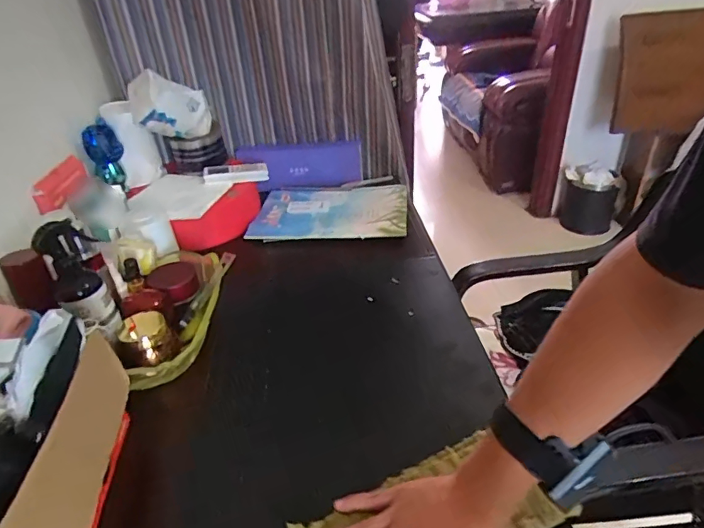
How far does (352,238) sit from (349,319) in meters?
0.160

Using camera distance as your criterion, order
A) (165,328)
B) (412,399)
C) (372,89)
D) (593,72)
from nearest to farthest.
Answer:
(165,328) → (412,399) → (372,89) → (593,72)

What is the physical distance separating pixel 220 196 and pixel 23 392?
1.768 ft

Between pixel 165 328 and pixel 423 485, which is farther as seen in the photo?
pixel 165 328

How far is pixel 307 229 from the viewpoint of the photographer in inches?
34.22

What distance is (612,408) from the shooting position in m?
0.360

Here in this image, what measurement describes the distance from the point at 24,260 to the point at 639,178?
2.323 meters

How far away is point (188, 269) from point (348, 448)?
1.156 ft

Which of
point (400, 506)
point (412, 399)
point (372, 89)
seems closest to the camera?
point (400, 506)

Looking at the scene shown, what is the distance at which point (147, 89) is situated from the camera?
2.711 ft

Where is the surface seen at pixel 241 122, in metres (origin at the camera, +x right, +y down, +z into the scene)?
(-0.280, -0.358, 1.191)

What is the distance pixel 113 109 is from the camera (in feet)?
2.784

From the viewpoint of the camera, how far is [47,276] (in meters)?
0.528

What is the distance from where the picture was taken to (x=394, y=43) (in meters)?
1.200

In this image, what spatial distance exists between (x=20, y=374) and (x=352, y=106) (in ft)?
2.620

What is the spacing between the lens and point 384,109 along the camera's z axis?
1073mm

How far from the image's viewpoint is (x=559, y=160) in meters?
2.253

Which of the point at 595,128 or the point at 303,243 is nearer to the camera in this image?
the point at 303,243

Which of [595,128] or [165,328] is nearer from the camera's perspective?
[165,328]

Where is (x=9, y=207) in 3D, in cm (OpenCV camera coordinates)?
(-46.1, -7.6, 63.5)

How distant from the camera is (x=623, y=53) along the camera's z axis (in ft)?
6.236

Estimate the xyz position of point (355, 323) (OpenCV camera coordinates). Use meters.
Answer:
(0.005, 0.094, 0.746)

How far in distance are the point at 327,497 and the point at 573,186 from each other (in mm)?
2139
